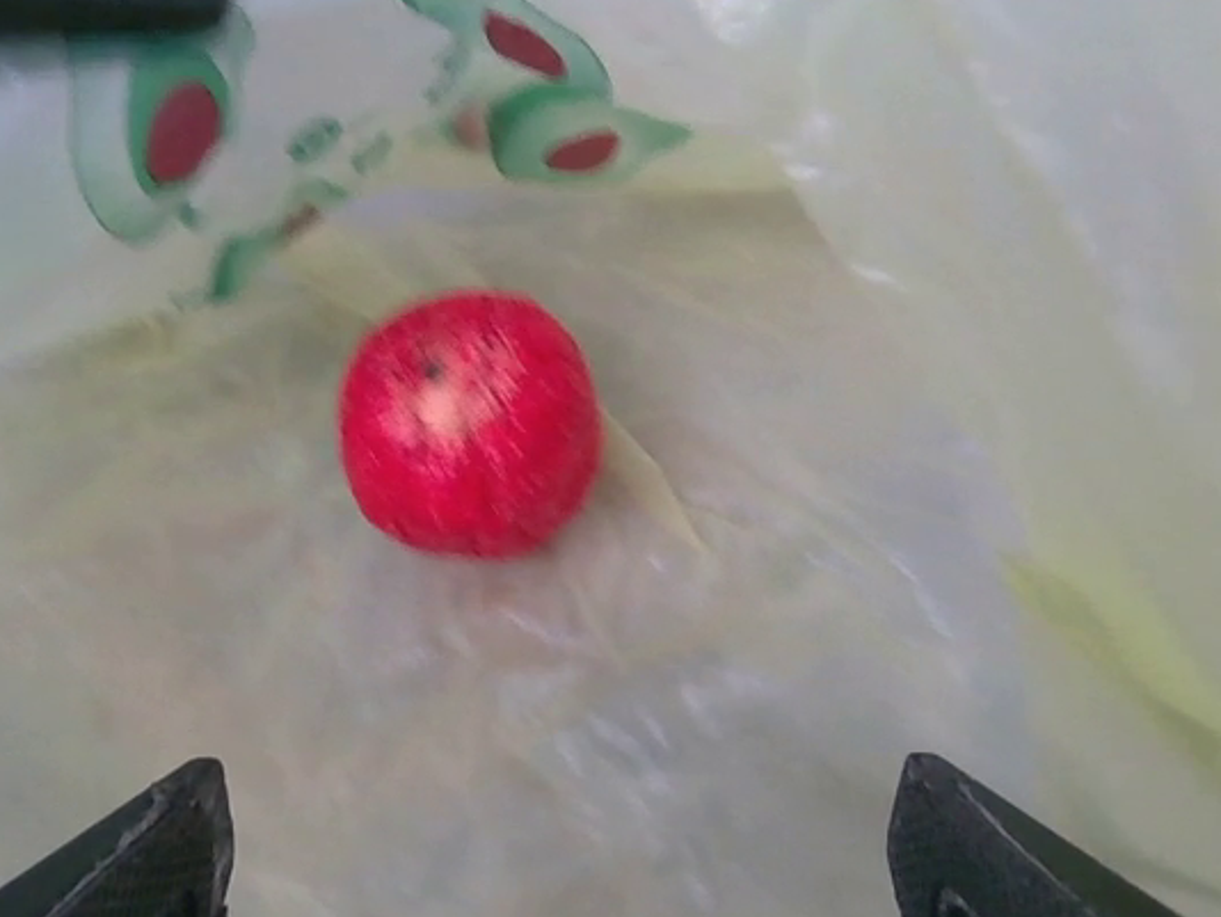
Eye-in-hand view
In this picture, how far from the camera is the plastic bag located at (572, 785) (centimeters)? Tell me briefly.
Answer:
Somewhere near 19.7 centimetres.
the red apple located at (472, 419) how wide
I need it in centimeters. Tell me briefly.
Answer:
Roughly 5.9 centimetres.
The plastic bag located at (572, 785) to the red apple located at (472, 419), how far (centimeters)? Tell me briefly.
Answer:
That's roughly 8.3 centimetres.
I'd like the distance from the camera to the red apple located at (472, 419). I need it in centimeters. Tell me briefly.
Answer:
It's 19.1 centimetres away.
